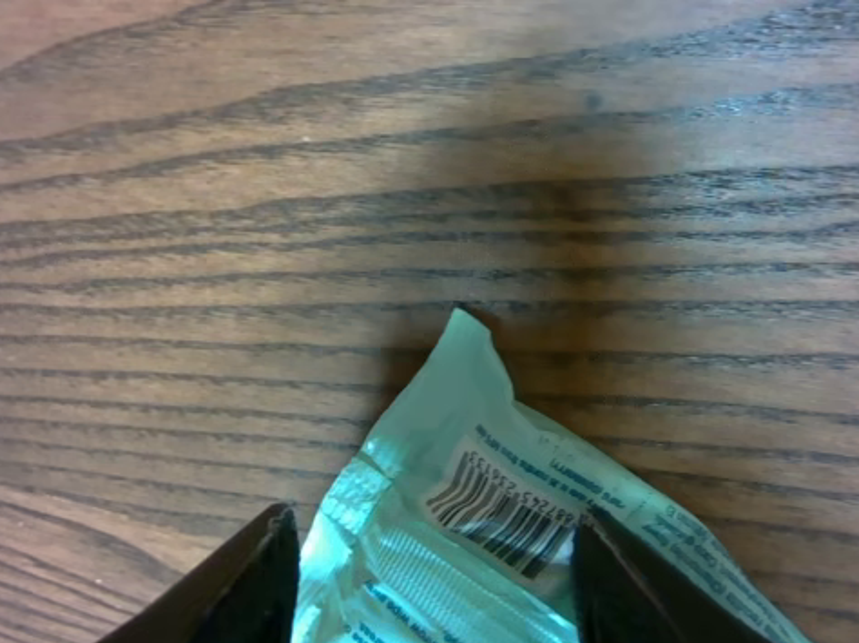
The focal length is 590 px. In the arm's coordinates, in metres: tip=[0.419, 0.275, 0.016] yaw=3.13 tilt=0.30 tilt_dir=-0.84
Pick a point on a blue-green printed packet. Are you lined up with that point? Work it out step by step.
Blue-green printed packet: at (435, 551)
Spot straight below the gripper: (443, 509)
Gap right in the picture ≈ -0.001 m
Gap up in the picture ≈ -0.006 m
Picture right, in the arm's axes = (cos(yaw), sin(yaw)) = (cos(3.13), sin(3.13)) = (-1.000, 0.012)
Picture up, in the arm's axes = (-sin(yaw), cos(yaw)) = (-0.012, -1.000)
Move = gap right × picture right + gap up × picture up = -0.001 × (-1.000, 0.012) + (-0.006) × (-0.012, -1.000) = (0.001, 0.006) m
Target = tip + move = (0.419, 0.275) + (0.001, 0.006) = (0.420, 0.281) m
Length of the move = √(0.001² + 0.006²) = 0.006 m
Lined up (within 0.02 m)? 0.006 < 0.02, so yes
